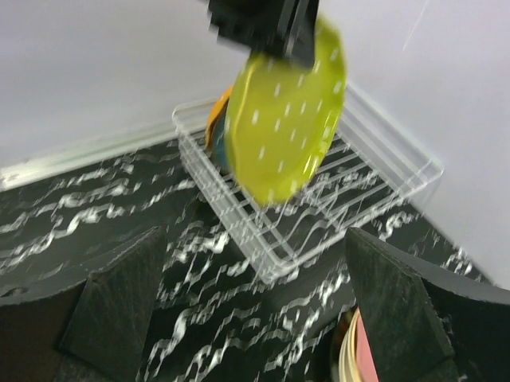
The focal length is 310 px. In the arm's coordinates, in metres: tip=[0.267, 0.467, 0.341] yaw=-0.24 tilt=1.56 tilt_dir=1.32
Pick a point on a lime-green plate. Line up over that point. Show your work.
Lime-green plate: pixel (284, 111)
Where the gripper would land: (199, 369)
Offset right in the image: about 0.043 m
Offset up in the image: about 0.186 m
Image right, in the arm's axes = (cos(yaw), sin(yaw)) = (cos(-0.24), sin(-0.24)) = (0.971, -0.238)
Image up, in the arm's axes = (-sin(yaw), cos(yaw)) = (0.238, 0.971)
Move = offset right * image right + offset up * image up = 0.043 * (0.971, -0.238) + 0.186 * (0.238, 0.971) = (0.086, 0.170) m
Goal = tip + move = (0.267, 0.467) + (0.086, 0.170) = (0.353, 0.637) m
Length of the move = sqrt(0.086^2 + 0.170^2) = 0.191 m
Already lined up (within 0.02 m)? 0.191 >= 0.02, so no
